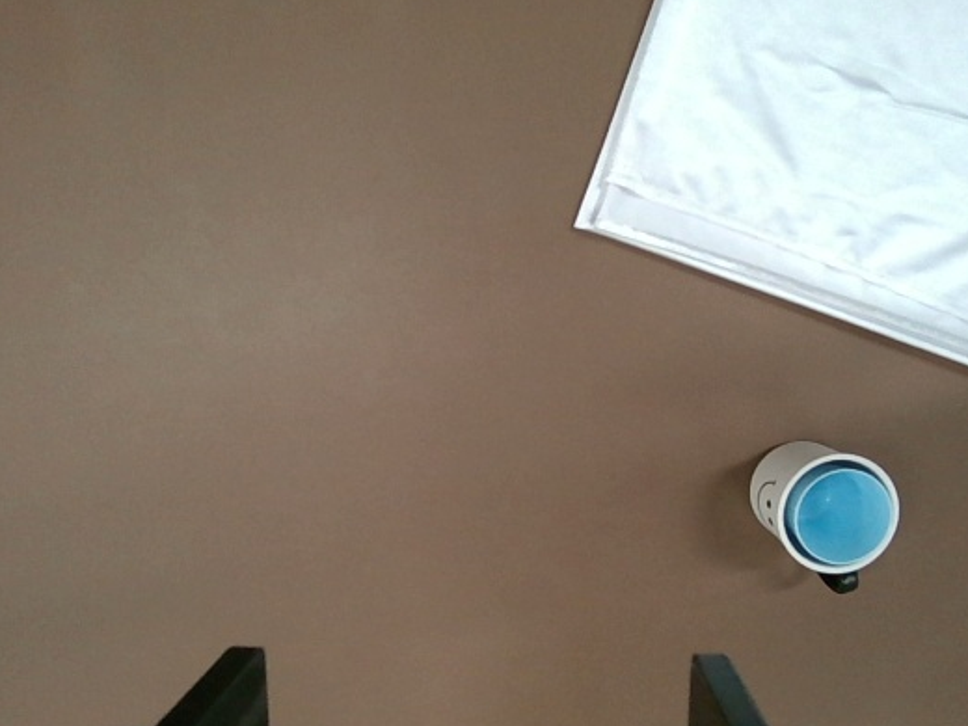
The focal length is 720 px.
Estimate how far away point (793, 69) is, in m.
0.591
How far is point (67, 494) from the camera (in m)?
0.638
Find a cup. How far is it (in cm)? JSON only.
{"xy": [823, 499], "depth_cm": 55.7}
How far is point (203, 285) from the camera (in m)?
0.615
